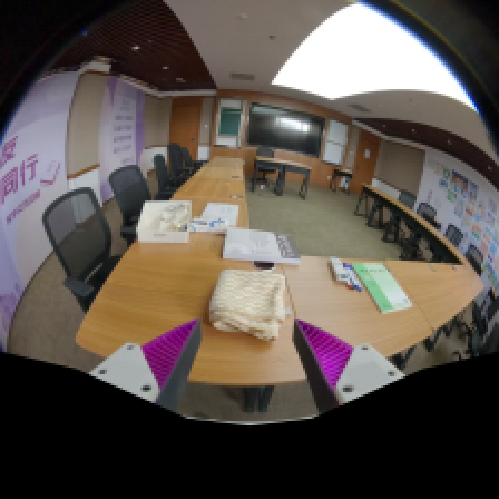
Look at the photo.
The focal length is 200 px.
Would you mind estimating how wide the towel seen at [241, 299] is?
Measured across, the towel seen at [241, 299] comes to 17.2 centimetres.

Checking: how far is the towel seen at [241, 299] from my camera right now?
The depth of the towel seen at [241, 299] is 46.5 centimetres.

